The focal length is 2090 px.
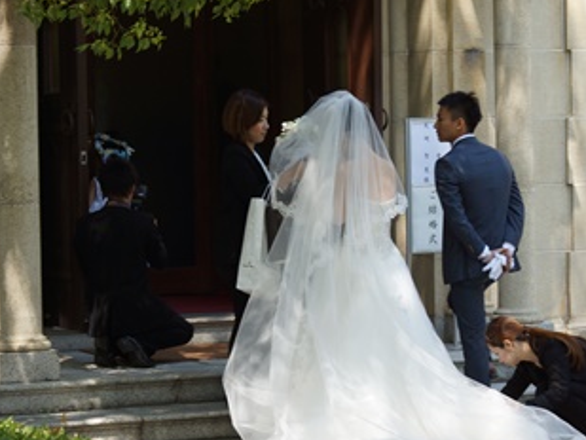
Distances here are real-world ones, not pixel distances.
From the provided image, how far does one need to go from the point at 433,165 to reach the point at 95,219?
7.70ft

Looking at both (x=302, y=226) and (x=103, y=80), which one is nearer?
(x=302, y=226)

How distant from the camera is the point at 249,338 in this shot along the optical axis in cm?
1165

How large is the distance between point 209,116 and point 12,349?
4.90 m

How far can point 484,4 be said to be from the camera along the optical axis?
45.5ft

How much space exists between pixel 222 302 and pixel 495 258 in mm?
4035

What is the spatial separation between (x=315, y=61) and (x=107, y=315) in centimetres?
283

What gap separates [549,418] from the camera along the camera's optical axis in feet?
37.2

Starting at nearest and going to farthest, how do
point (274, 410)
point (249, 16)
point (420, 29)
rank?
point (274, 410) < point (420, 29) < point (249, 16)

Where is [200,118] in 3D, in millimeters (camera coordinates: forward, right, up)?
(16493, -735, 803)

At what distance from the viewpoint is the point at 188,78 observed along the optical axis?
16.8 m

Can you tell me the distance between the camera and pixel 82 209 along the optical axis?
13815 mm

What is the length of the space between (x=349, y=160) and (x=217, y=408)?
1655 millimetres

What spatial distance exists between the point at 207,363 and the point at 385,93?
2409 mm

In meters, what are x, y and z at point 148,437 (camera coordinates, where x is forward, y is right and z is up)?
(11.86, -0.82, -1.24)

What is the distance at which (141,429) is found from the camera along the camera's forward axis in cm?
1181

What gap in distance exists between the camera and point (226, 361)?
504 inches

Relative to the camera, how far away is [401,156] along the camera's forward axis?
45.7 ft

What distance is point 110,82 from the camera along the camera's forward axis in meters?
16.7

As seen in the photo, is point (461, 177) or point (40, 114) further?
point (40, 114)

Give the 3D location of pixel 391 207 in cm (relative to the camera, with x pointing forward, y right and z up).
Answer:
(1198, 57, 7)

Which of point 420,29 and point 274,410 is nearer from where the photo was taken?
point 274,410

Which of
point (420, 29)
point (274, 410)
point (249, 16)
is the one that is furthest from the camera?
point (249, 16)
